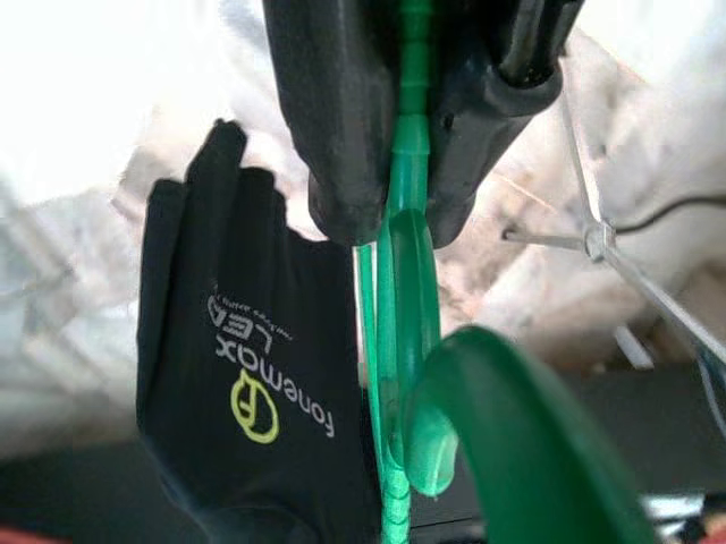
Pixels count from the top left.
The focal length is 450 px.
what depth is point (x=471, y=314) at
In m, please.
1.420 metres

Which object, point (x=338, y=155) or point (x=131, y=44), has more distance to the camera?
point (x=131, y=44)

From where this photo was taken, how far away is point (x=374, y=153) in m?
0.066 metres

